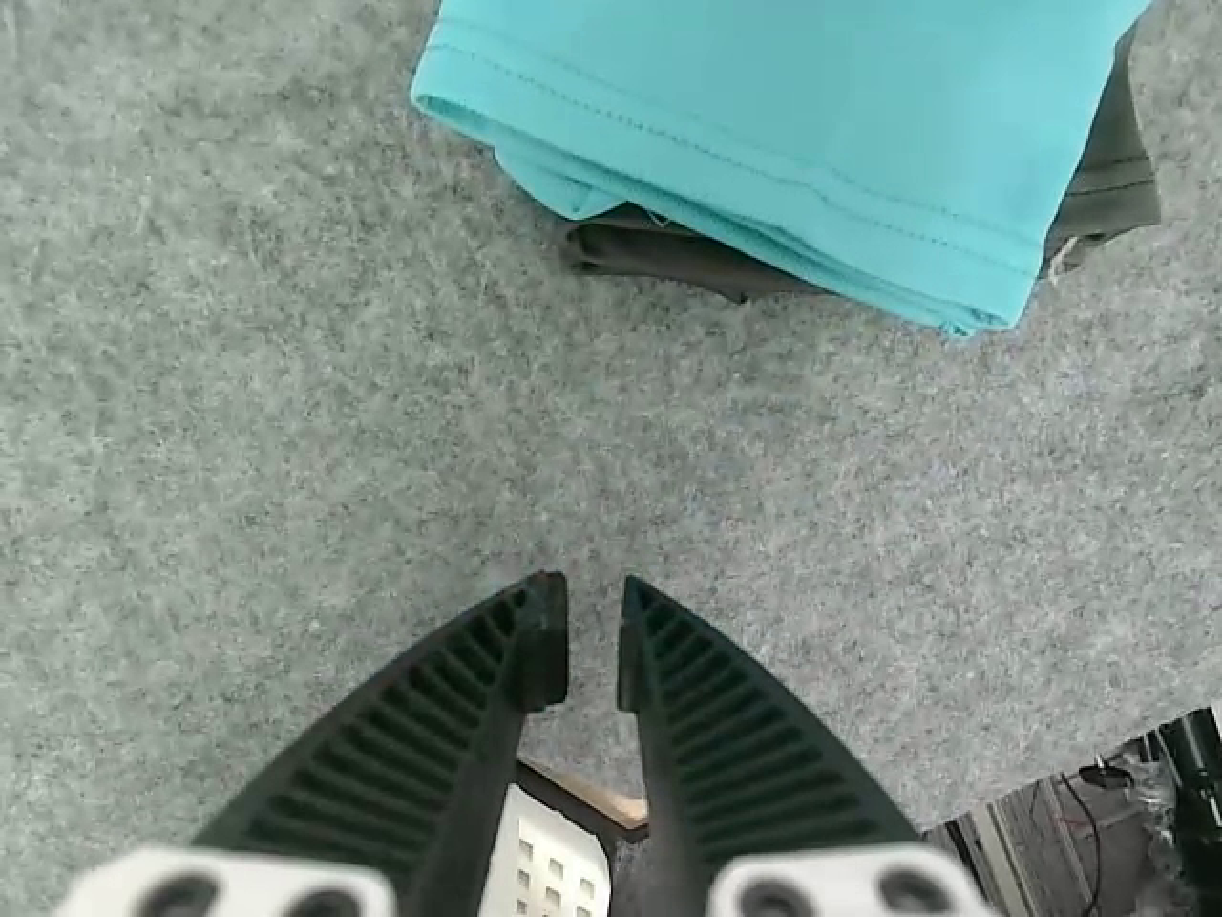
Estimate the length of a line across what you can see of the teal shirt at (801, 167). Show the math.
Real size ≈ 16.1 cm
Edges: (503, 167), (1150, 167)
Apparent size = 1150 - 503 = 647 px
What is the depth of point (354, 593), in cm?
24.2
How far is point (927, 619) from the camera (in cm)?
26.0
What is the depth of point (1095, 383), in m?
0.252
